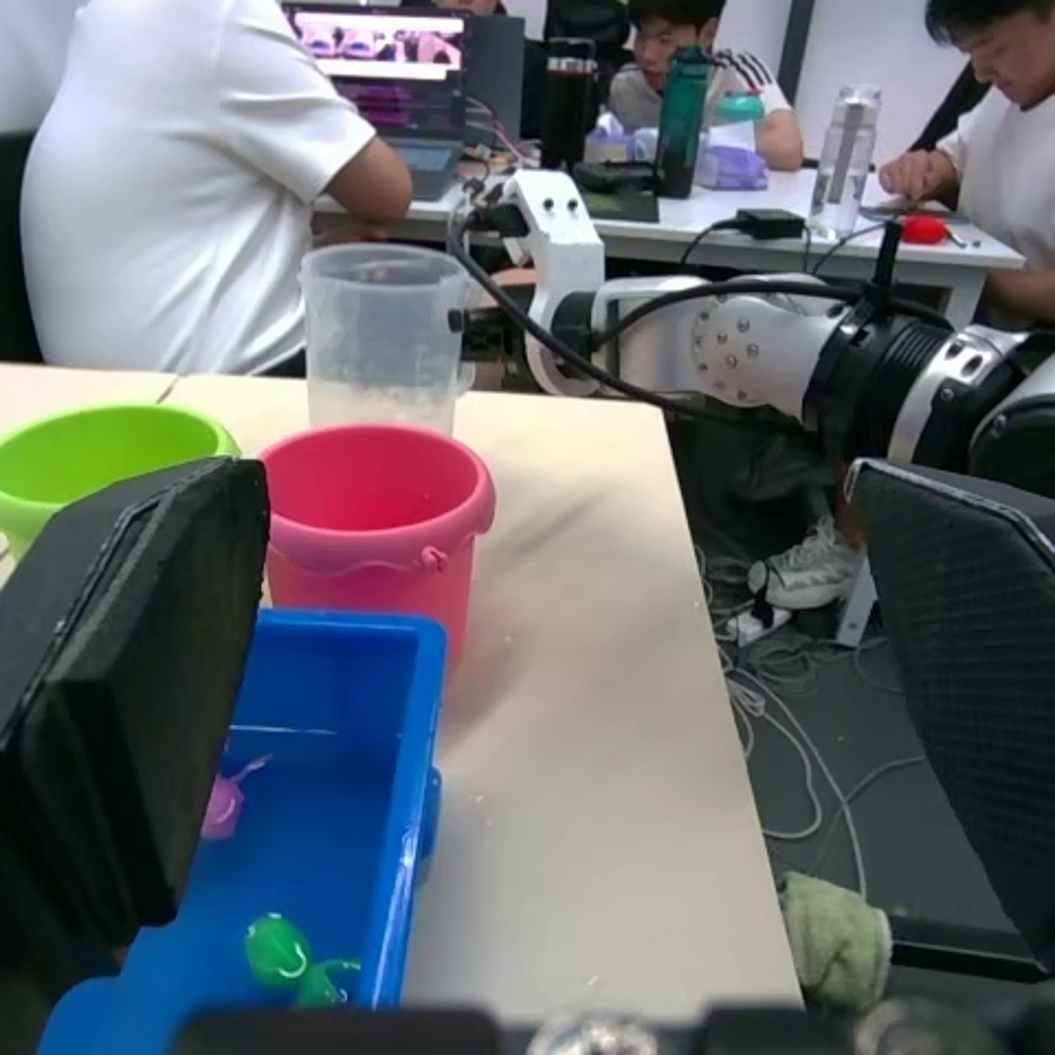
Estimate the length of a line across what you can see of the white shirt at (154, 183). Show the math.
Physical size ≈ 32.1 cm
Edges: (25, 179), (322, 189)
Size in the image = √((322 − 25)² + (189 − 179)²) = 297 px
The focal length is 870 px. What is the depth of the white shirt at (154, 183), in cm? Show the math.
Depth = focal length × physical size ÷ size in the image = 870 × 32.1 ÷ 297 = 94.0 cm
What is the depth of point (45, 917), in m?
0.06
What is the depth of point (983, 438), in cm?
29.8
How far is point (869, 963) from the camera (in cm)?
86.9
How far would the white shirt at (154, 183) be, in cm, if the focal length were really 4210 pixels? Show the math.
Depth = focal length × physical size ÷ size in the image = 4210 × 32.1 ÷ 297 = 455.0 cm
